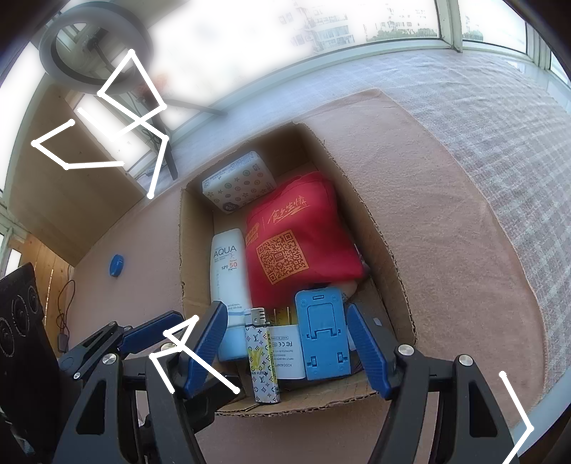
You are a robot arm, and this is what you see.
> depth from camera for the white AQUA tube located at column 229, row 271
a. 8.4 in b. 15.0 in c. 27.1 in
a
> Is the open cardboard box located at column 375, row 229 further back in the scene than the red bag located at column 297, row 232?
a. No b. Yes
a
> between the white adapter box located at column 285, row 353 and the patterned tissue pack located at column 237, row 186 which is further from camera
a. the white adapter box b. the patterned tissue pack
b
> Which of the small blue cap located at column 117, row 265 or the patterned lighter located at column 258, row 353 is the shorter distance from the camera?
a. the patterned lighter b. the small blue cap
a
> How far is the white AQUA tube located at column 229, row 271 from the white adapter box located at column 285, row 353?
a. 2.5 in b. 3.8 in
b
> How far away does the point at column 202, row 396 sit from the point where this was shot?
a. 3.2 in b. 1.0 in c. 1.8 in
a
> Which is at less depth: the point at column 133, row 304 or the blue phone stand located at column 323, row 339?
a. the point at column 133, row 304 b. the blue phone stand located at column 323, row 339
b
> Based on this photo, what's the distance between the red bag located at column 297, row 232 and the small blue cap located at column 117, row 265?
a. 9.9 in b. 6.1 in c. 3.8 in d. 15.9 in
d
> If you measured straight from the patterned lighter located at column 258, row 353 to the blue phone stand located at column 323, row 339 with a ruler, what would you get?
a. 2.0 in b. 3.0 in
a
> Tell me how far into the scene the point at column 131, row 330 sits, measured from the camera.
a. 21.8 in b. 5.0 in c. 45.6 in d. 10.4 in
b
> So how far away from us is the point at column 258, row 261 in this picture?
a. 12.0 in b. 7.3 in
b
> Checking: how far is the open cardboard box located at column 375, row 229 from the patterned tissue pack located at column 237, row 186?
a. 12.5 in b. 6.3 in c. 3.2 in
b
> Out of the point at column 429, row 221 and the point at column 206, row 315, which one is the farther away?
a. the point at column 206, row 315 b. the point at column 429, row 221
b
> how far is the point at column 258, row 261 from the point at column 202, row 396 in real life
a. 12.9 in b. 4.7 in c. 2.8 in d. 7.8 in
b
